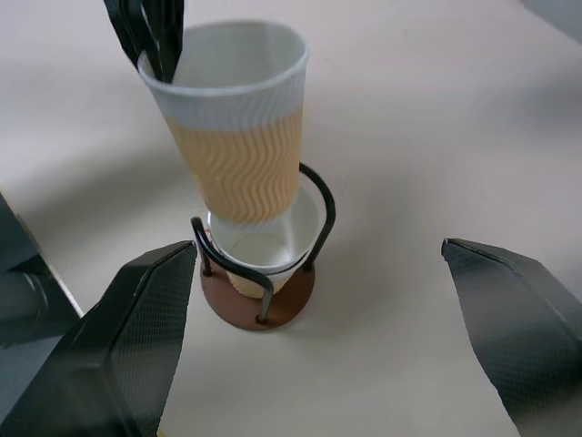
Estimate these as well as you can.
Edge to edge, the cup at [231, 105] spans 6.3 cm.
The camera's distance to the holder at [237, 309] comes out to 30.8 cm.
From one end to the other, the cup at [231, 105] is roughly 9.9 cm.
